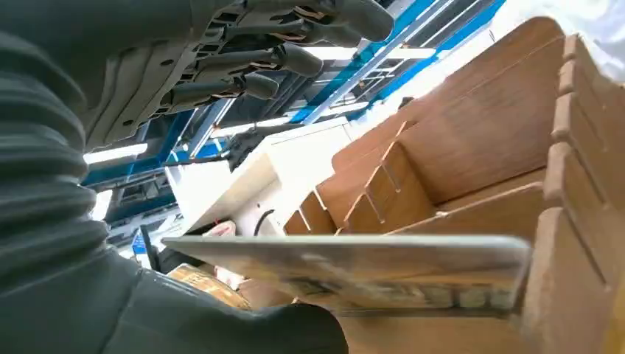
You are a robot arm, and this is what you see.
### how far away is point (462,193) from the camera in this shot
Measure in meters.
~0.191 m

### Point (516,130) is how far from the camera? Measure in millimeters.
~165 mm

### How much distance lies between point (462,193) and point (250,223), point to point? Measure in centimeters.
~87.3 cm

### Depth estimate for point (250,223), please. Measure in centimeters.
~99.9 cm

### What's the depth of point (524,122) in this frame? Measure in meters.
~0.162 m

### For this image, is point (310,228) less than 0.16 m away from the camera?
Nope

